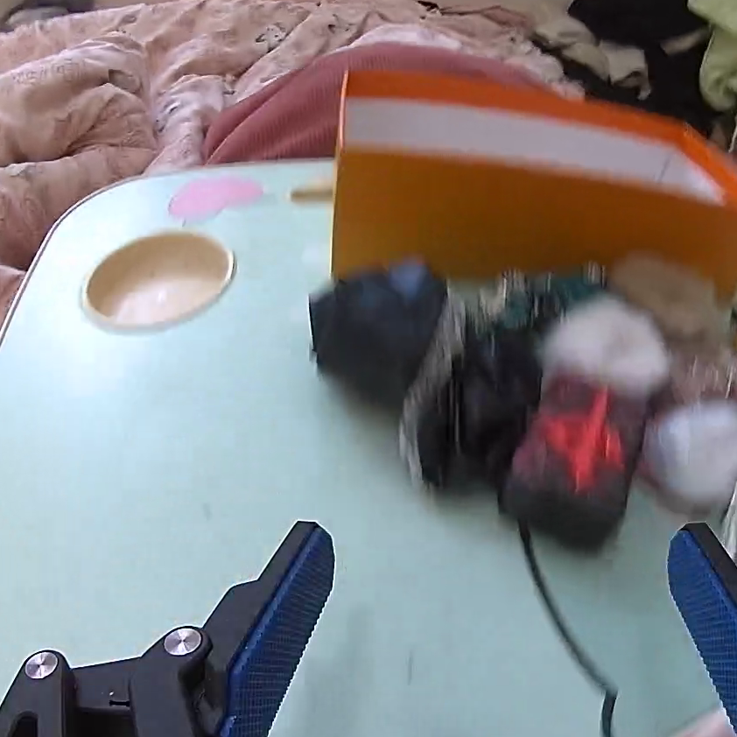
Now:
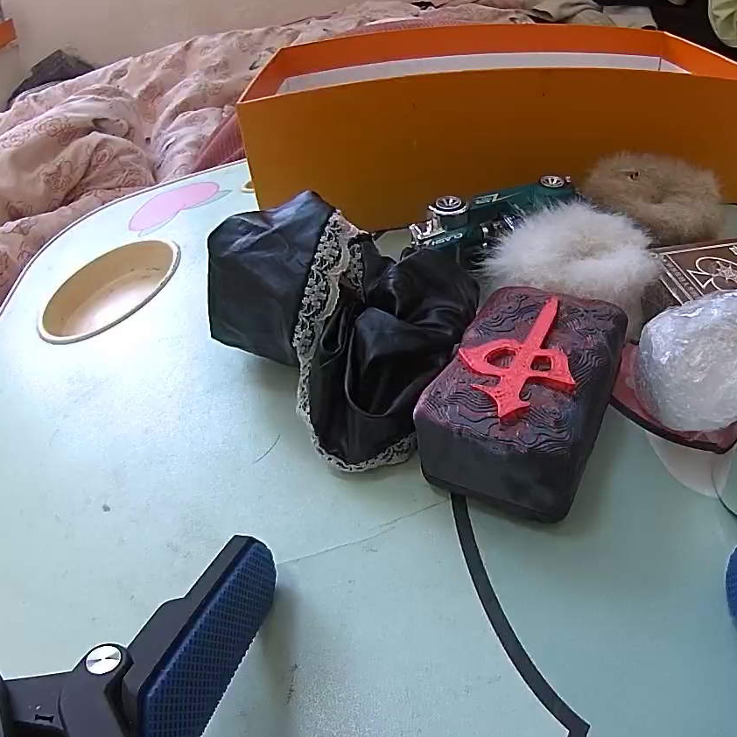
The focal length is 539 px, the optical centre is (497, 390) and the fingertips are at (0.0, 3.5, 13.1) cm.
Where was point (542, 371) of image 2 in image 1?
[602, 448]
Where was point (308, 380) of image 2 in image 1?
[417, 426]
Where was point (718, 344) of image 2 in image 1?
[718, 444]
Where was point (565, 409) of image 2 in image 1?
[618, 478]
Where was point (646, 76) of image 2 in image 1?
[678, 191]
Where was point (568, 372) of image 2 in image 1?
[619, 451]
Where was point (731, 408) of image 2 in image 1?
[719, 487]
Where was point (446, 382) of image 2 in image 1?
[537, 449]
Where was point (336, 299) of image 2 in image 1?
[449, 366]
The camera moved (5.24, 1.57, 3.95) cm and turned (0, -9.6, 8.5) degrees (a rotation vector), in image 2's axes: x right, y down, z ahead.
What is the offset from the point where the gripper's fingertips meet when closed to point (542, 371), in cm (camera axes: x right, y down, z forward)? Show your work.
Match in image 1: (602, 448)
Lens distortion: small
Without the rotation = (602, 448) rotated by (0, 9.6, -8.5) degrees = (708, 427)
Parallax in x = 708 − 542 = 166 px
Pixels from centre = 708 − 497 = 211 px
Depth = (focal length × move right − pixels from centre × move ahead) ÷ parallax = (539 × 5.24 − 211 × 3.95) ÷ 166 = (2824.36 − 833.45) ÷ 166 = 1990.91 ÷ 166 = 12.0 cm
Right of the camera = (x − centre x) × depth ÷ focal length = (542 − 497) × 12.0 ÷ 539 = 1.0 cm
Down from the camera = (y − centre y) × depth ÷ focal length = (371 − 390) × 12.0 ÷ 539 = -0.4 cm
Offset = (right, down, depth) − fingertips = (1.0, -0.4, 12.0) − (0.0, 3.5, 13.1) = (1.0, -3.9, -1.1) cm
Would the fingertips close on that exact spot? no
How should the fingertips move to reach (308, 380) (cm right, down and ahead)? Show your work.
Match in image 1: (417, 426)
Lens distortion: small
Without the rotation = (417, 426) rotated by (0, 9.6, -8.5) degrees = (514, 430)
Parallax in x = 514 − 308 = 206 px
Pixels from centre = 514 − 497 = 17 px
Depth = (focal length × move right − pixels from centre × move ahead) ÷ parallax = (539 × 5.24 − 17 × 3.95) ÷ 206 = (2824.36 − 67.15) ÷ 206 = 2757.21 ÷ 206 = 13.4 cm
Right of the camera ≈ -4.9 cm
Down from the camera ≈ -0.3 cm
Offset = (right, down, depth) − fingertips = (-4.9, -0.3, 13.4) − (0.0, 3.5, 13.1) = (-4.9, -3.8, 0.3) cm
Would the fingertips close on that exact spot? no
